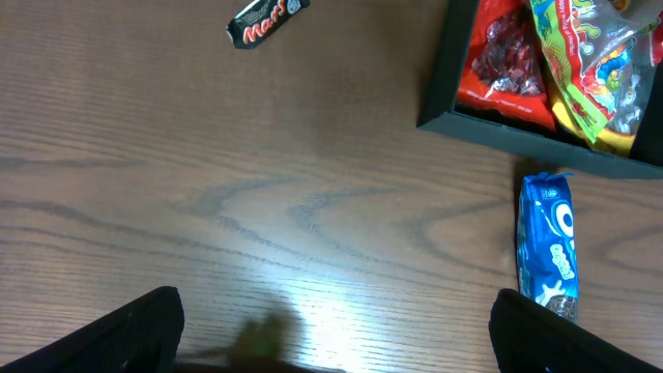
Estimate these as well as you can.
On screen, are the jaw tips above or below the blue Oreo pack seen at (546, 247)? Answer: Below
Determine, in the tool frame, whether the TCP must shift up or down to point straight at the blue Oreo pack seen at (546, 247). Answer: down
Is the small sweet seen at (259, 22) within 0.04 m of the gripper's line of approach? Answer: No
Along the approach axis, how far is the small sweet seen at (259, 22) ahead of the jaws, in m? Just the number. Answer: 0.264
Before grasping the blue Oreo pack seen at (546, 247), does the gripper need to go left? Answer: No
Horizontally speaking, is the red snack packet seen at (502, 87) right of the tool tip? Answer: Yes
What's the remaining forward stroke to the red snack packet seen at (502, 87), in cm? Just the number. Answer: 22.9
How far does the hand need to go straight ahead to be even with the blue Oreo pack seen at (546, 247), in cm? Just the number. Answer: 17.5
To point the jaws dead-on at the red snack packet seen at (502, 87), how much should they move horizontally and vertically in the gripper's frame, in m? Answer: right: 0.147, up: 0.022
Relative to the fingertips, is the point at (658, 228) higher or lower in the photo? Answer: Higher
